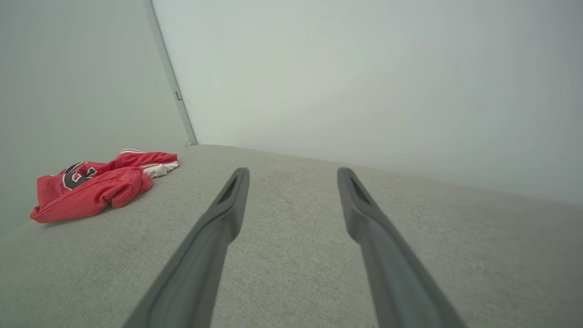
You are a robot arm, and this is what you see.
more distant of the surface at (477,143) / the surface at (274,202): surface at (477,143)
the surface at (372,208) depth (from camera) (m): 0.080
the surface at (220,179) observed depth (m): 0.415
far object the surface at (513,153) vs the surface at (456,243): surface at (513,153)
